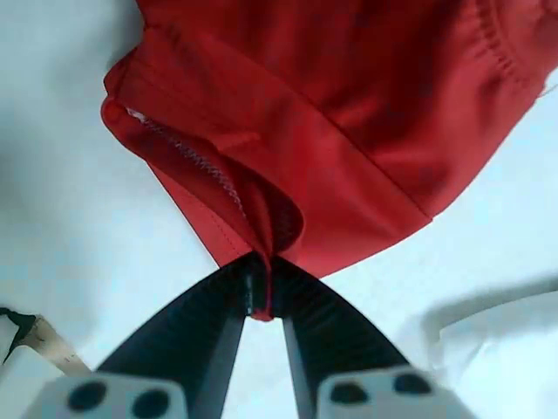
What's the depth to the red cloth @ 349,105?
The range from the camera to the red cloth @ 349,105 is 17.0 cm.
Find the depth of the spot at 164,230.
The spot at 164,230 lies at roughly 19.0 cm from the camera.
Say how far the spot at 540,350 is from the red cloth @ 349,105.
From the spot at 540,350 to the red cloth @ 349,105 it is 17.8 cm.
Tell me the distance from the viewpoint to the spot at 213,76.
The z-distance from the camera to the spot at 213,76 is 16.1 cm.
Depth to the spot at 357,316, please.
In this image, the depth of the spot at 357,316 is roughly 10.1 cm.
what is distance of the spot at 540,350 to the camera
Seen from the camera, the spot at 540,350 lies at a depth of 22.1 cm.
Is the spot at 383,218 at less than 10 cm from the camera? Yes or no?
No
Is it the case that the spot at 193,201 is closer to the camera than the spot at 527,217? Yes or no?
Yes
